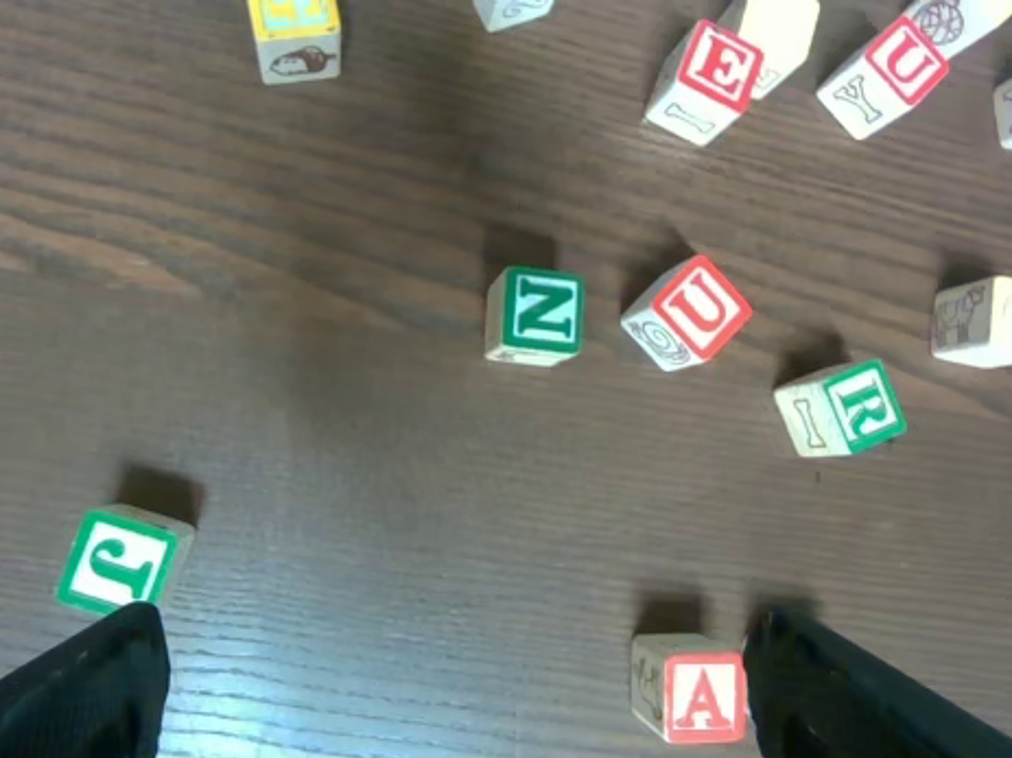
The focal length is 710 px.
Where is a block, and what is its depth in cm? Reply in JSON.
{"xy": [691, 313], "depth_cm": 26.0}
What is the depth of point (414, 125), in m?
0.281
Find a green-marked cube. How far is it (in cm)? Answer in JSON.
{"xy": [842, 411], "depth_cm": 26.6}
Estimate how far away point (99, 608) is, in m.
0.218
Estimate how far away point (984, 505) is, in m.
0.306
